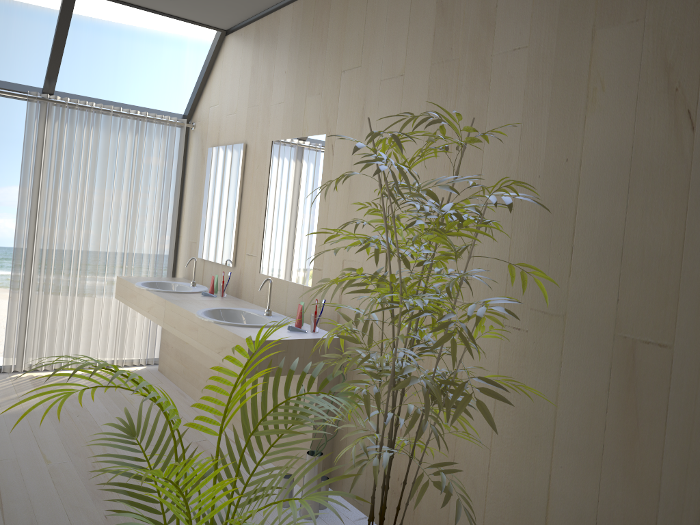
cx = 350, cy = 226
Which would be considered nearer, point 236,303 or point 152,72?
point 236,303

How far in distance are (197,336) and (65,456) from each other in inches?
35.6

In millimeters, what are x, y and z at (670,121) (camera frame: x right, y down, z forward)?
(957, -313, 1804)

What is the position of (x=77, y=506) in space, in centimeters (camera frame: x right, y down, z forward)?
(-120, 124, 267)

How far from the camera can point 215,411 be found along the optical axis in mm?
1425

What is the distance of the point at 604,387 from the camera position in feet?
6.27

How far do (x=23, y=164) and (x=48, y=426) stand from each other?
1958 millimetres

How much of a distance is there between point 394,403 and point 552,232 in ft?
2.66

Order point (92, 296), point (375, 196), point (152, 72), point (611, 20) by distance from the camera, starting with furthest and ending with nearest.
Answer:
1. point (152, 72)
2. point (92, 296)
3. point (375, 196)
4. point (611, 20)

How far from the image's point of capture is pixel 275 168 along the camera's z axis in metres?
3.87

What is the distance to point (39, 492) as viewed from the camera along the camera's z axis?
2763 millimetres

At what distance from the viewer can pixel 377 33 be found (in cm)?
307

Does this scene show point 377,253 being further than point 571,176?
No

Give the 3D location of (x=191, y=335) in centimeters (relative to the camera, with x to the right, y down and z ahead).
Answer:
(-88, 61, 338)

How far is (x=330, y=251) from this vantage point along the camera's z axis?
3261 millimetres

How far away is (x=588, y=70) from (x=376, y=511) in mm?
2094

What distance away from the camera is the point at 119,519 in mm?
2592

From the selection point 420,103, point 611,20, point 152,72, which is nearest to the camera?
point 611,20

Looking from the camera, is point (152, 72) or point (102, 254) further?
point (152, 72)

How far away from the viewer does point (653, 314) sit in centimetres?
180

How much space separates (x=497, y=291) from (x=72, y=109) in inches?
146

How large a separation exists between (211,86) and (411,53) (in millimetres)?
2500

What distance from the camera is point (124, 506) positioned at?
8.90 ft
